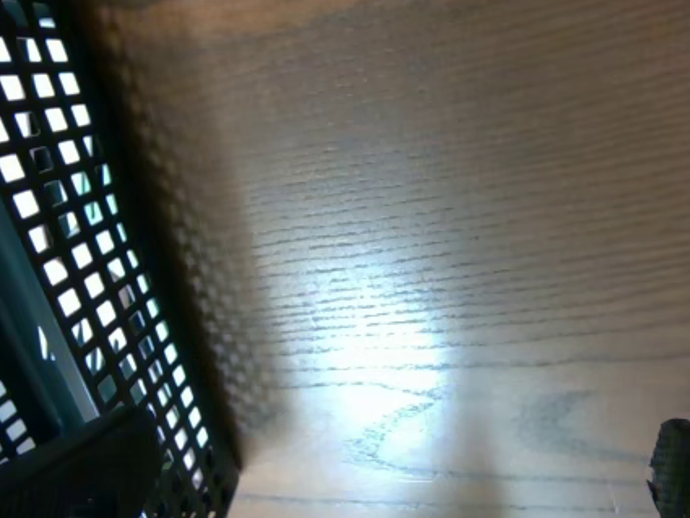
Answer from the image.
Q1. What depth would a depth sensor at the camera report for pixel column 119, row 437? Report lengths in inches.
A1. Around 3.6 inches.

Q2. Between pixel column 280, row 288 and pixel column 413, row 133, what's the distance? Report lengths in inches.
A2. Around 3.8 inches.

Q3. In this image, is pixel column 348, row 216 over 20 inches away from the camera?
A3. No.

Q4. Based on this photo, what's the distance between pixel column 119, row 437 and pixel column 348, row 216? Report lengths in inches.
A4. Around 6.2 inches.

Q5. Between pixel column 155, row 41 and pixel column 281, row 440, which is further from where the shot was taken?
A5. Pixel column 281, row 440.

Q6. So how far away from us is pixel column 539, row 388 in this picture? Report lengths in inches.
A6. Around 9.7 inches.

